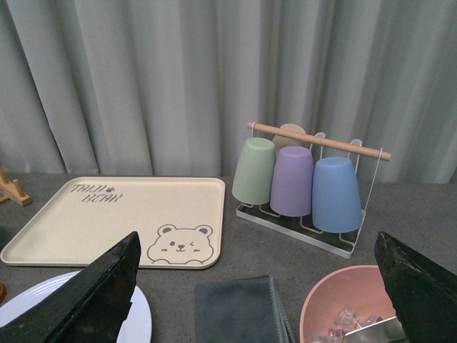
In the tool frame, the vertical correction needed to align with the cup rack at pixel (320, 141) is 12.5 centimeters down.
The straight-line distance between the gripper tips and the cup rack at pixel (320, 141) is 42.4 centimeters.
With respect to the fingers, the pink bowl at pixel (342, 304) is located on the right.
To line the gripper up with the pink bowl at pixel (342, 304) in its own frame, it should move 13.1 centimeters to the right and 24.2 centimeters down.
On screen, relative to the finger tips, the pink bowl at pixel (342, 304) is lower.
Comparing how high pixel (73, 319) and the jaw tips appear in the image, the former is lower.
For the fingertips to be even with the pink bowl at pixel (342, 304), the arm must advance 14.6 centimeters.
